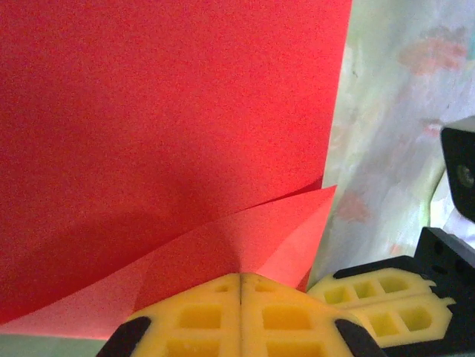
1. Looking down from my wrist, is the red sheet at (171, 126) off to my left?
Yes
2. The red sheet at (171, 126): does the gripper go up or down in its camera picture to point straight at it?
Up
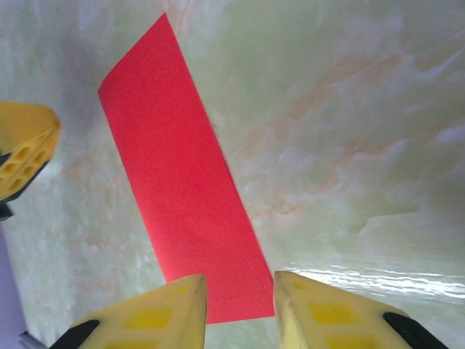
3. Looking down from my wrist, is the paper at (182, 195) off to my left?
Yes
